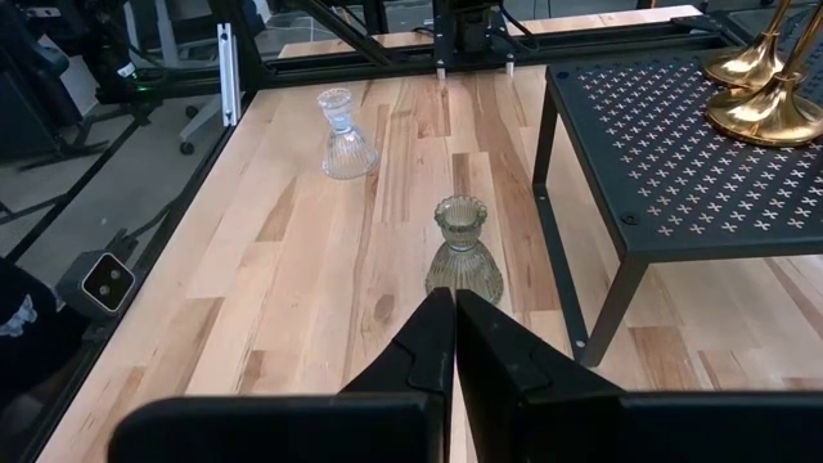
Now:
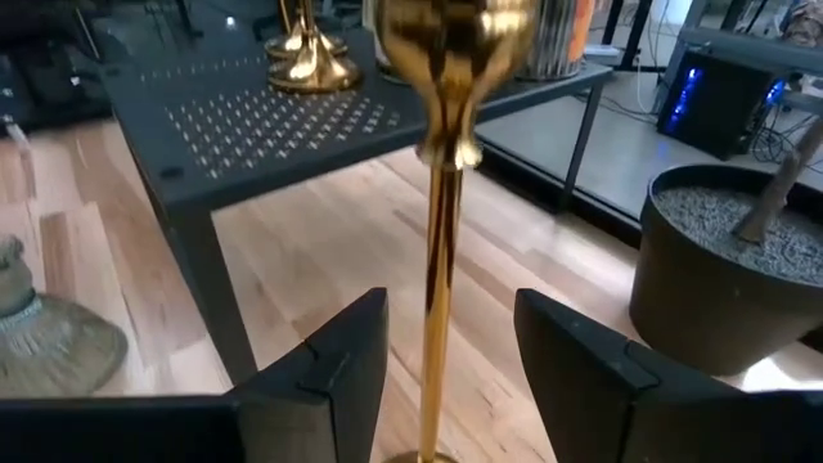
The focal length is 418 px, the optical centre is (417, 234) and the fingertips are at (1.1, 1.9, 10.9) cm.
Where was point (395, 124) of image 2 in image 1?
out of view
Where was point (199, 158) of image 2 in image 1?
[650, 207]
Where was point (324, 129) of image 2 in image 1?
[773, 203]
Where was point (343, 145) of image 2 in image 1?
[799, 234]
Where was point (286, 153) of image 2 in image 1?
[733, 226]
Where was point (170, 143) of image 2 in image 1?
[623, 180]
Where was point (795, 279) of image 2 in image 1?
out of view
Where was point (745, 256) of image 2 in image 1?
out of view
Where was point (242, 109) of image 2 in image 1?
[681, 151]
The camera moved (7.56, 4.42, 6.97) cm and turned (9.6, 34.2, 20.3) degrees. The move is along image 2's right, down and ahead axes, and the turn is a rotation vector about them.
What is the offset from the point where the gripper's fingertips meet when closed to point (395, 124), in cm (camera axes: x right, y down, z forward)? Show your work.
Match in image 1: out of view, so can't triangulate
Depth by eye ≈ 23.0 cm
Right of the camera = (x − centre x) × depth / focal length = (395 − 417) × 23.0 / 418 = -1.2 cm
Down from the camera = (y − centre y) × depth / focal length = (124 − 234) × 23.0 / 418 = -6.1 cm
From the fingertips = (right, down, depth) − fingertips = (-1.2, -6.1, 23.0) − (1.1, 1.9, 10.9) = (-2.3, -8.0, 12.1) cm
If I closed now, would that point be between the fingertips? no
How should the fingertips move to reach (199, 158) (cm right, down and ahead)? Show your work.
Match in image 1: (650, 207)
Lens distortion: small
Without the rotation = (650, 207) rotated by (-9.6, -34.2, -20.3) degrees = (375, 249)
Shift in x = 375 − 199 = 176 px
Pixels from centre = 375 − 417 = -42 px
Depth = (focal length × move right − pixels from centre × move ahead) / shift = (418 × 7.56 − (-42) × 6.97) / 176 = (3160.08 − (-292.74)) / 176 = 3452.82 / 176 = 19.6 cm
Right of the camera = (x − centre x) × depth / focal length = (199 − 417) × 19.6 / 418 = -10.2 cm
Down from the camera = (y − centre y) × depth / focal length = (158 − 234) × 19.6 / 418 = -3.6 cm
From the fingertips = (right, down, depth) − fingertips = (-10.2, -3.6, 19.6) − (1.1, 1.9, 10.9) = (-11.3, -5.5, 8.7) cm
If I closed now, would that point be between the fingertips? no
